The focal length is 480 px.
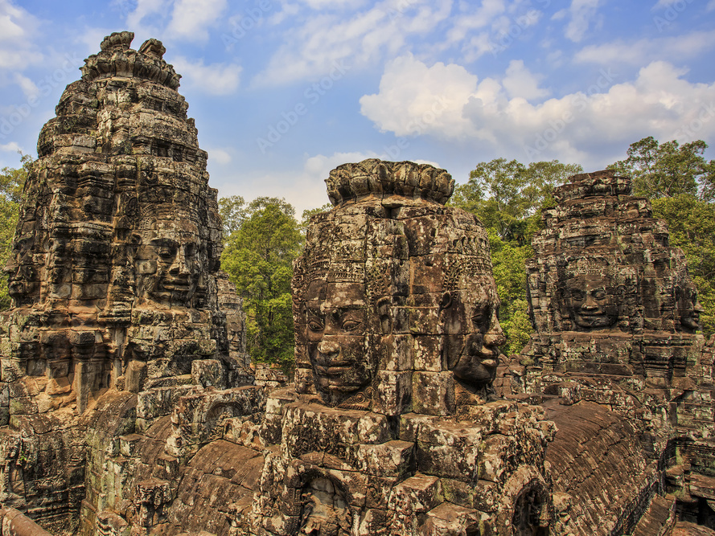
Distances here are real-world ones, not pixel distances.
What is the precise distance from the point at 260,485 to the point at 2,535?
3.46 meters

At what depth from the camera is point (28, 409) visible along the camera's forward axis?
313 inches

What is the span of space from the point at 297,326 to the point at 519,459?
88.0 inches

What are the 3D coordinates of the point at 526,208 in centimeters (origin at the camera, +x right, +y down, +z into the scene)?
(1178, -415, 3382)

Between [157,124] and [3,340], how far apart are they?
470 cm

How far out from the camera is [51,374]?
8305mm

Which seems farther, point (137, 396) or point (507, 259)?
point (507, 259)

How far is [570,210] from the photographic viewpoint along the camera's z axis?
34.4 feet

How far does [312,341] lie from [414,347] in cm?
92

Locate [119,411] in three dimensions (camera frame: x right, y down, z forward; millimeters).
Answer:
(-3667, 2205, 7360)

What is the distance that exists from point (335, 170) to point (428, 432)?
2561mm

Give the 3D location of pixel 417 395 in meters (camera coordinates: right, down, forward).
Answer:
(0.50, 1.07, 4.05)

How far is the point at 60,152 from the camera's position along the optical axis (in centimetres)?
883

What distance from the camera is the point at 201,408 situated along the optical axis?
20.2 ft

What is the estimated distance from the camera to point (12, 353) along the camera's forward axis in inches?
317

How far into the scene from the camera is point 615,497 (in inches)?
228

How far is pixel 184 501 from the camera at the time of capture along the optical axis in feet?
18.3

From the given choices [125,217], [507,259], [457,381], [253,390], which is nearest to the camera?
[457,381]

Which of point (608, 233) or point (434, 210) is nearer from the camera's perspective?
point (434, 210)

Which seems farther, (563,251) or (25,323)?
(563,251)

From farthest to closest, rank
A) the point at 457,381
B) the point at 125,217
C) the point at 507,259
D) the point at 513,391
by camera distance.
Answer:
the point at 507,259 → the point at 513,391 → the point at 125,217 → the point at 457,381

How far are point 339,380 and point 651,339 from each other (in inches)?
298

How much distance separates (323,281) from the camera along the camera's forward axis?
14.0 ft
